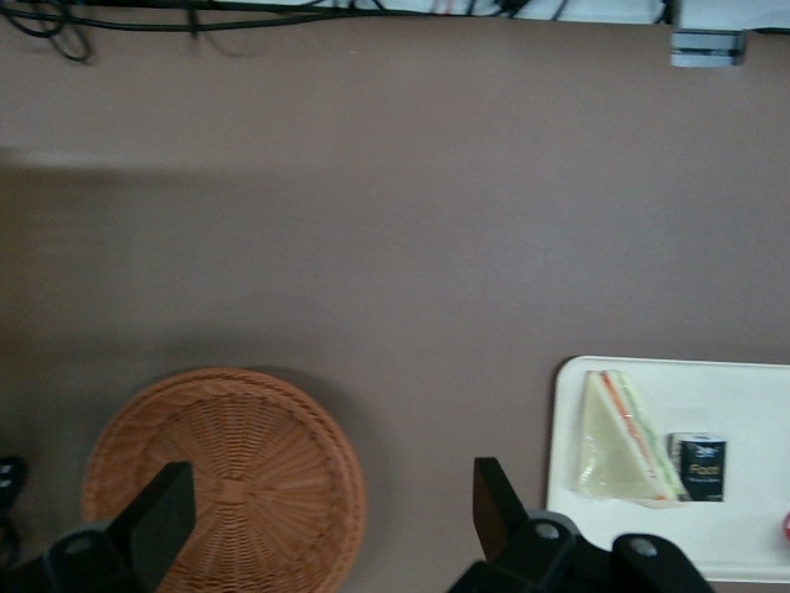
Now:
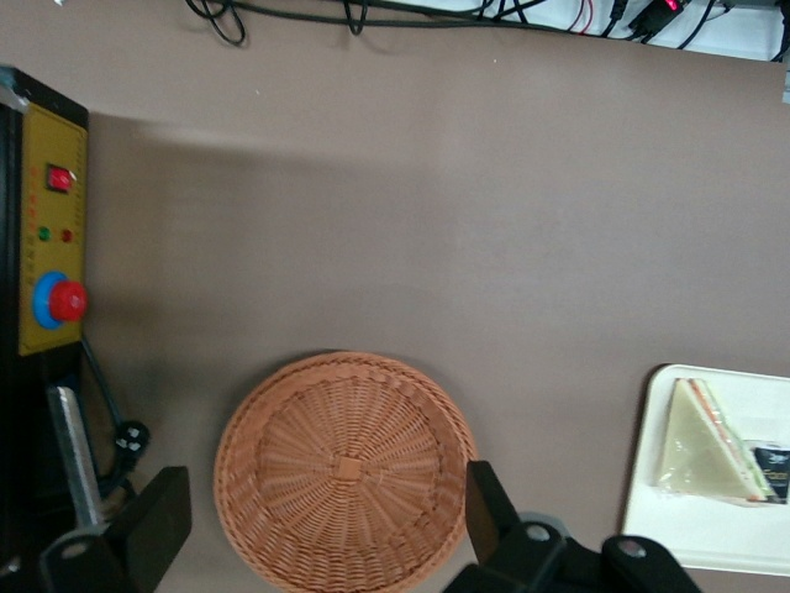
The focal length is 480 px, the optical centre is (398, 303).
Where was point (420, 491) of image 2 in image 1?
[313, 511]
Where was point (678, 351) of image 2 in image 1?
[586, 341]
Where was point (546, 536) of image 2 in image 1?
on the gripper
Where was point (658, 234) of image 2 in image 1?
[550, 217]
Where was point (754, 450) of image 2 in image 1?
[681, 443]
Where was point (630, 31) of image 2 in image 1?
[496, 7]
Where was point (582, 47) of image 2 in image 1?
[447, 28]
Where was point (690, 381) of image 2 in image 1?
[602, 373]
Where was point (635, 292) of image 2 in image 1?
[531, 282]
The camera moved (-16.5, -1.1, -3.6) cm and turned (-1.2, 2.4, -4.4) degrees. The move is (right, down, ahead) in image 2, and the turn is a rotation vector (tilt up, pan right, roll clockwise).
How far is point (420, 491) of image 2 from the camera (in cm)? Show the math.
Same point in image 1: (313, 511)
Lens distortion: small
With the camera's turn undone = (313, 511) rotated by (1.2, -2.4, 4.4) degrees = (278, 493)
Parallax in x = 278 − 420 = -142 px
Pixels from centre = 278 − 398 = -120 px
Depth = (focal length × move right − pixels from centre × move ahead) / parallax = (480 × (-16.5) − (-120) × (-3.6)) / (-142) = (-7920 − 432) / (-142) = -8352 / (-142) = 58.8 cm
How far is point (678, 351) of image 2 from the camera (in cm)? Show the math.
Same point in image 1: (586, 341)
Lens distortion: small
With the camera's turn undone = (586, 341) rotated by (1.2, -2.4, 4.4) degrees = (560, 344)
Parallax in x = 560 − 678 = -118 px
Pixels from centre = 560 − 398 = 162 px
Depth = (focal length × move right − pixels from centre × move ahead) / parallax = (480 × (-16.5) − 162 × (-3.6)) / (-118) = (-7920 − (-583.2)) / (-118) = -7336.8 / (-118) = 62.2 cm
